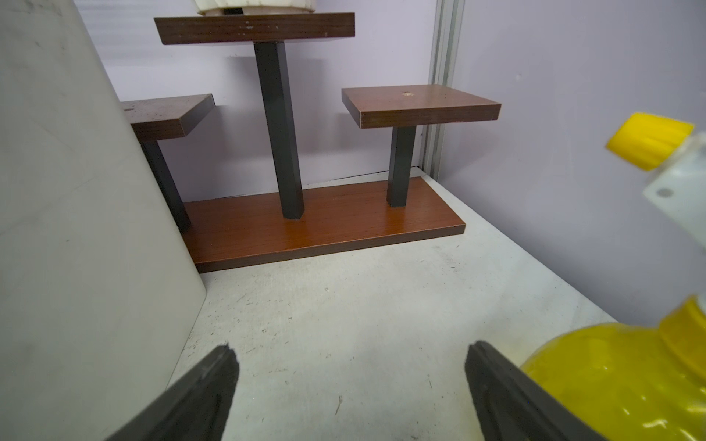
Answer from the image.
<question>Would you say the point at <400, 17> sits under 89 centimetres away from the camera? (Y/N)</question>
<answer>Y</answer>
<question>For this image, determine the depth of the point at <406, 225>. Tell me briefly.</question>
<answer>34.7 centimetres, roughly.</answer>
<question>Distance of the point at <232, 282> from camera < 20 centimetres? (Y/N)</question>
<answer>N</answer>
